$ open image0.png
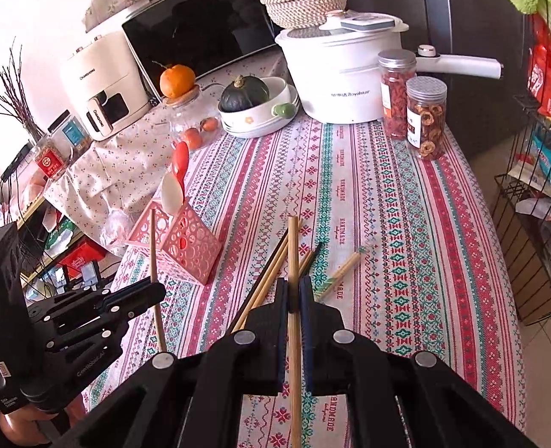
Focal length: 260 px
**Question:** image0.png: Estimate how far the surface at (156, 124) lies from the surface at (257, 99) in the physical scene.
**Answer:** My estimate is 36.6 centimeters.

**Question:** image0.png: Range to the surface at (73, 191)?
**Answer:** It's roughly 66.9 centimeters from the lens.

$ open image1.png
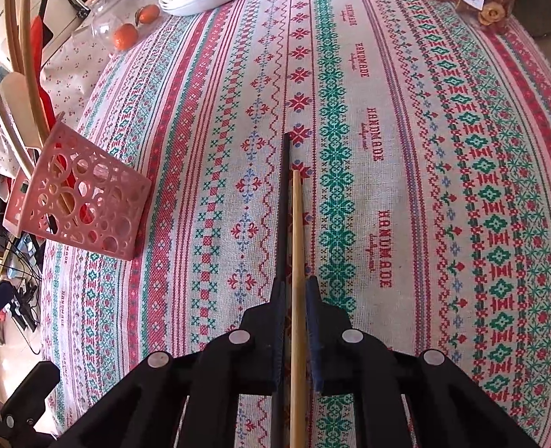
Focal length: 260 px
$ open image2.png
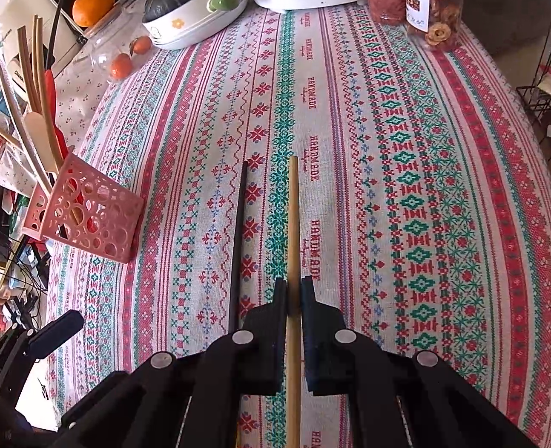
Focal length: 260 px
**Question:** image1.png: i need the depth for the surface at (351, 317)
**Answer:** Looks like 12.3 centimeters.

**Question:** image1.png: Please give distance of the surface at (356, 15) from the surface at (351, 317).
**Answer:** approx 24.8 centimeters

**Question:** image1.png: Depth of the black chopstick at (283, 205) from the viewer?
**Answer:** Roughly 15.1 centimeters from the viewpoint.

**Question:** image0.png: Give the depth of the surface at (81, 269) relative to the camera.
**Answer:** Looks like 78.3 centimeters.

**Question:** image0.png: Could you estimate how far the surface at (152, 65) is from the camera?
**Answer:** Approximately 51.2 centimeters.

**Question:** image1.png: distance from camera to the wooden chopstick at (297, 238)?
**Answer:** That's 13.9 centimeters.

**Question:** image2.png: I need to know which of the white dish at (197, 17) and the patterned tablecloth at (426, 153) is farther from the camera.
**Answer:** The white dish, it's more distant.

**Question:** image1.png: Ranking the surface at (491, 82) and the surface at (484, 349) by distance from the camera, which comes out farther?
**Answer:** It's the surface at (491, 82).

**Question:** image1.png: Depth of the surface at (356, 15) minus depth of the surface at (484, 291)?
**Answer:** Roughly 7.7 centimeters farther from the camera.

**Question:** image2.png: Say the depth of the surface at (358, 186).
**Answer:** It's 17.3 centimeters away.

